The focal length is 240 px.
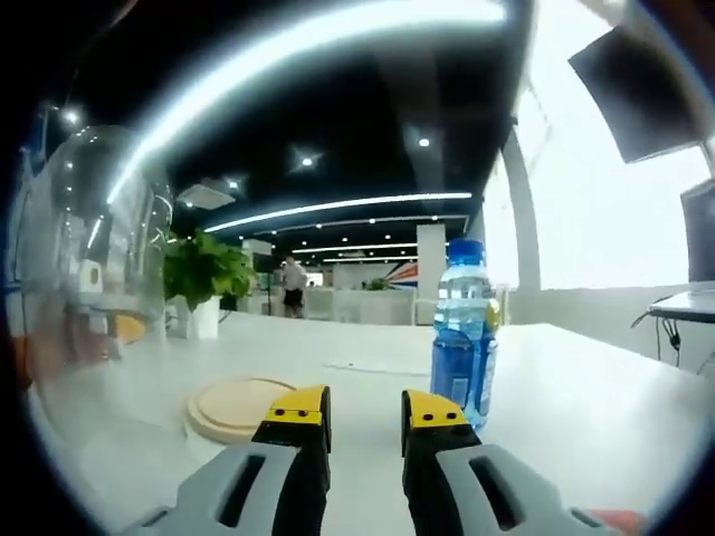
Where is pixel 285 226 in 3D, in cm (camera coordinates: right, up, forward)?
(-197.8, 119.7, 536.6)

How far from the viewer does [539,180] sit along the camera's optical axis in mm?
1645

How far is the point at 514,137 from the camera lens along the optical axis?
2.039 meters

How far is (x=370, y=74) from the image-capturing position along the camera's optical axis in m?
1.712

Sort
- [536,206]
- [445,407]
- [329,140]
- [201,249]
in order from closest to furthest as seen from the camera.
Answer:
[445,407], [201,249], [536,206], [329,140]

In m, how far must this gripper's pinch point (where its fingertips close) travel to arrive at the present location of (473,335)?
0.109

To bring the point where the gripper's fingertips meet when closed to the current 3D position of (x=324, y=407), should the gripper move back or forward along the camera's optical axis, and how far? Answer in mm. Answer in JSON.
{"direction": "back", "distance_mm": 44}

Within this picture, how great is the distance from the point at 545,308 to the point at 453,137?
2.442 m

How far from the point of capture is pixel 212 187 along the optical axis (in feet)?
10.561

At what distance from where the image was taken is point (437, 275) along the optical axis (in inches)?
200.86

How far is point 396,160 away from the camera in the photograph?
3.216 metres

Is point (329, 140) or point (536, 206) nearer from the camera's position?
point (536, 206)

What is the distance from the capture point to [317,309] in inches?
119.54

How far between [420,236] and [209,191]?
4438mm

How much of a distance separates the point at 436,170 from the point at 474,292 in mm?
3819

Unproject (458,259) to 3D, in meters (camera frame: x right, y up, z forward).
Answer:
(0.089, 0.016, 0.220)

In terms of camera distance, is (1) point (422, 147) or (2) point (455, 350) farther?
(1) point (422, 147)

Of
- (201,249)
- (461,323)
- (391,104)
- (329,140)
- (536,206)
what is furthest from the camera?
(329,140)

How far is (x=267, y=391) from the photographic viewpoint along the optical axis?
273 mm

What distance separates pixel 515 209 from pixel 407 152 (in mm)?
1691

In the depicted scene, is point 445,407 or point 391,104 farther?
point 391,104

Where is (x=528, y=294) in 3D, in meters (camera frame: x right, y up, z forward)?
(1.633, -0.187, 1.989)

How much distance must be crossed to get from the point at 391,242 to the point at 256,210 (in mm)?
3091

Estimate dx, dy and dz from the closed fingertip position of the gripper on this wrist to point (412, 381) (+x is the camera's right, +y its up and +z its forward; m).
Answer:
(0.066, -0.125, 0.243)

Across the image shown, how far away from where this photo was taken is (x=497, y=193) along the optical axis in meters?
3.074

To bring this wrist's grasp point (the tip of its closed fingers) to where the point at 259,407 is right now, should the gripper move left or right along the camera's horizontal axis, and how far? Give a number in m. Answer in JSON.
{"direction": "left", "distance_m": 0.139}

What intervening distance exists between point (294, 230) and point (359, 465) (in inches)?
229.91
